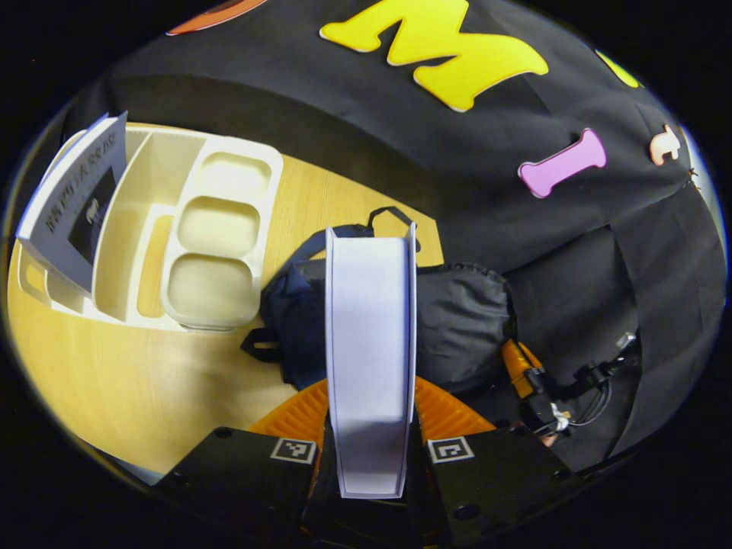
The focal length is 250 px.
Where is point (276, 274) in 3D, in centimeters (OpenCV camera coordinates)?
(-14.8, -0.1, 38.2)

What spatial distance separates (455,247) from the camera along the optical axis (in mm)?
764

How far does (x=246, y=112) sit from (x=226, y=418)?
61.7 cm

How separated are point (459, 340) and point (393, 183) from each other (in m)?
0.470

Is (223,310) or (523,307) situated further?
(523,307)

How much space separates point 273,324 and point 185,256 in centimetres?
18.6

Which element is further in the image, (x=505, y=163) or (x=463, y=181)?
(x=463, y=181)

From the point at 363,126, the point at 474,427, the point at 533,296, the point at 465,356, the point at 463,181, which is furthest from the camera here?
the point at 533,296

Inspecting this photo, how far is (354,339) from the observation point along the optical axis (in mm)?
102

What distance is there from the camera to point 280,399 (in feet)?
1.033

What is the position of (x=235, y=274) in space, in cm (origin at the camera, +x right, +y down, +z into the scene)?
(-13.1, -0.1, 21.9)

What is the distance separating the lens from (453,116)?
1.157 ft

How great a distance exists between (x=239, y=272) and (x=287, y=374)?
208mm

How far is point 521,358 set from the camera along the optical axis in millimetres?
277

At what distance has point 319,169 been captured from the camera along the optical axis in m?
0.544

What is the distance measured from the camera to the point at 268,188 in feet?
0.799

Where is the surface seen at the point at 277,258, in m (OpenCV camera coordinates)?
(-0.157, -0.033, 0.408)

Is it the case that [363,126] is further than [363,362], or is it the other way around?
[363,126]

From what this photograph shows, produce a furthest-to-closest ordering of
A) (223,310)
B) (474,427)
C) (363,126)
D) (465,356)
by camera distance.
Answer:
(363,126) → (465,356) → (223,310) → (474,427)

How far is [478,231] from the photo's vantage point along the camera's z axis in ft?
2.361

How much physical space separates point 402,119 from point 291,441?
1.730ft

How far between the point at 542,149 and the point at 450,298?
0.450 m

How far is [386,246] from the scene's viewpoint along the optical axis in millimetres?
110
